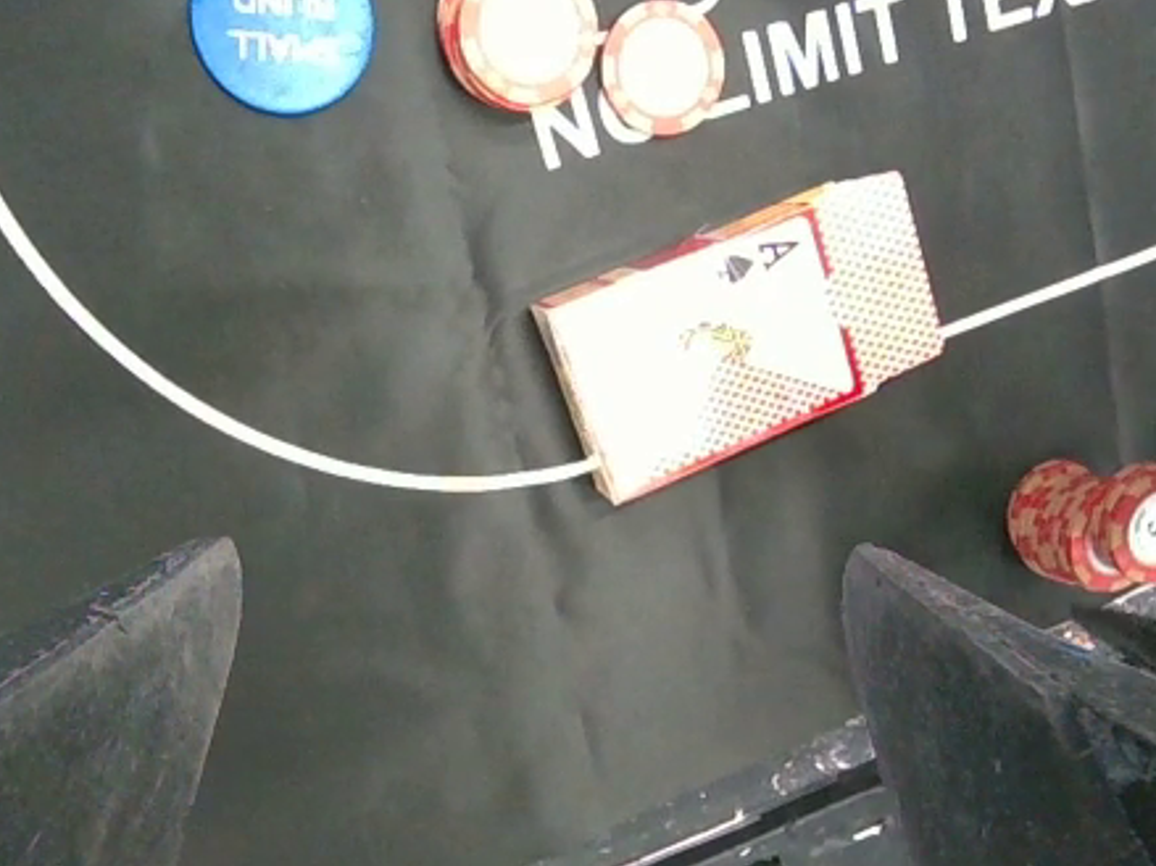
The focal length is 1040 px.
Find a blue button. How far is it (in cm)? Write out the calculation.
Position in the image: (283, 6)
Opposite edges: (190, 21), (372, 21)
Span in the image = 372 − 190 = 182 px
Actual span ≈ 4.9 cm
Distance from the camera = focal length × actual span / span in the image = 1040 × 4.9 / 182 = 28.0 cm
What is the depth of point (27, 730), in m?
0.092
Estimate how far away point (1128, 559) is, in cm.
35.0
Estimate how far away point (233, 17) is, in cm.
28.0
